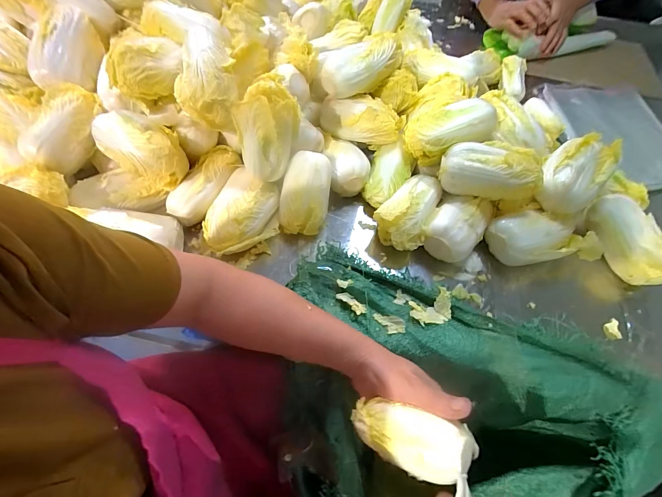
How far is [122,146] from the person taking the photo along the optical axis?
15.01 inches

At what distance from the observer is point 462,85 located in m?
0.478

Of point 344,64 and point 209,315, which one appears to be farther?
point 344,64

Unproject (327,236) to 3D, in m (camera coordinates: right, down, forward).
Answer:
(-0.005, -0.019, 0.472)

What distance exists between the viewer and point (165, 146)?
0.389m

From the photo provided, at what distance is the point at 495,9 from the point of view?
79.9 cm

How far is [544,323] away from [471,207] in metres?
0.181

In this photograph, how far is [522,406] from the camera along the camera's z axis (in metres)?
0.358

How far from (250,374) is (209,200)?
263 millimetres

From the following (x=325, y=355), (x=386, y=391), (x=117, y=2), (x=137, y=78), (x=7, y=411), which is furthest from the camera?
(x=117, y=2)

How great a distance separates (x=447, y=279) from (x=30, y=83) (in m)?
0.711

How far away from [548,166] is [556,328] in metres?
0.223

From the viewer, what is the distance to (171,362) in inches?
16.86

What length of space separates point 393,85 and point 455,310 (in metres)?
0.362

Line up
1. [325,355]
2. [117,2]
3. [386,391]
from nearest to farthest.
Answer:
[386,391] → [325,355] → [117,2]

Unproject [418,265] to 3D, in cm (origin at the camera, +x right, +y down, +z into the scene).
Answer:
(13.2, 2.6, 45.2)

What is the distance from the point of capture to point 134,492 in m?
0.201

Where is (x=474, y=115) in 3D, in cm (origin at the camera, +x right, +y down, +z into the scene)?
(20.3, -18.8, 42.3)

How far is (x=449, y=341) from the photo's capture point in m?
0.370

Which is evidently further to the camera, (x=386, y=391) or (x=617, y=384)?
(x=617, y=384)

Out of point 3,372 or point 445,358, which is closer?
point 3,372

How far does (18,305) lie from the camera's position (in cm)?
16.6

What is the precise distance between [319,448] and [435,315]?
226 mm
